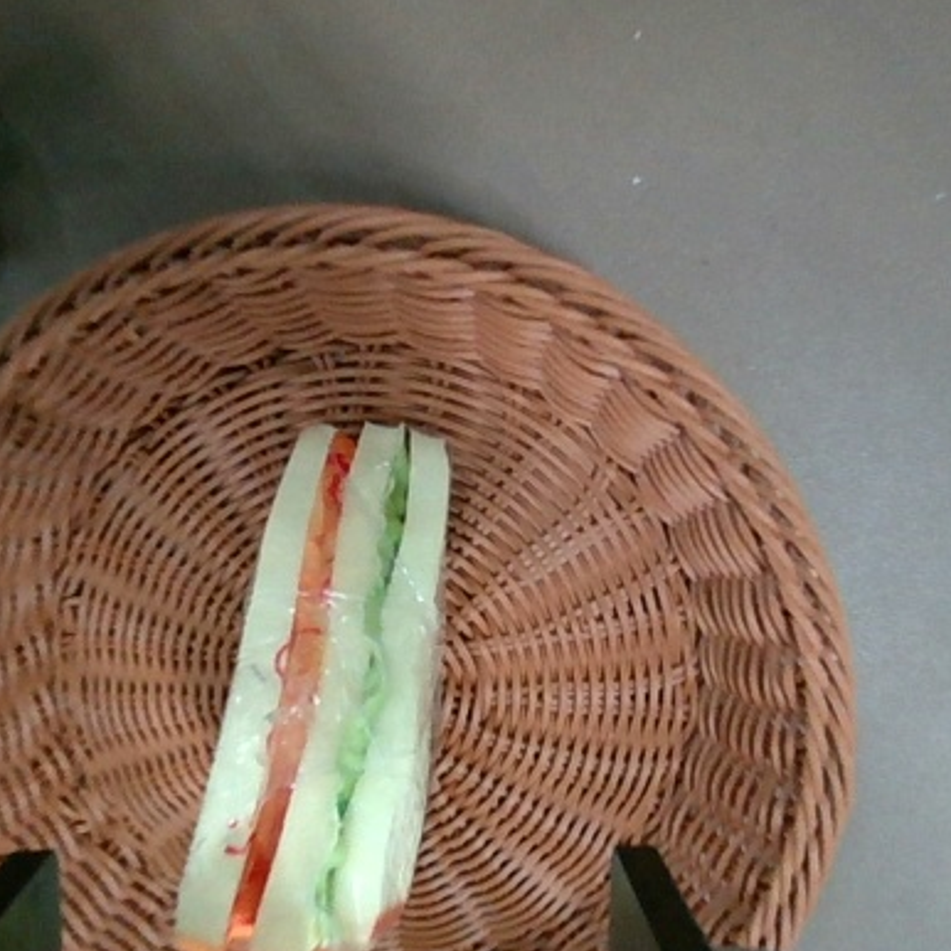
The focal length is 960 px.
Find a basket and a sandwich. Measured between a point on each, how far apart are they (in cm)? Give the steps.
Basket: at (646, 678), depth ~ 30.7 cm
Sandwich: at (311, 806), depth ~ 22.8 cm
Offset across the image ~ 9.6 cm
Depth offset = 30.7 - 22.8 = 7.9 cm
Total distance = sqrt(offset across the image**2 + depth offset**2) = sqrt(9.6**2 + 7.9**2) = 12.4 cm
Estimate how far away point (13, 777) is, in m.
0.300
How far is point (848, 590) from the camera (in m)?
0.309
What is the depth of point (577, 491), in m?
0.298
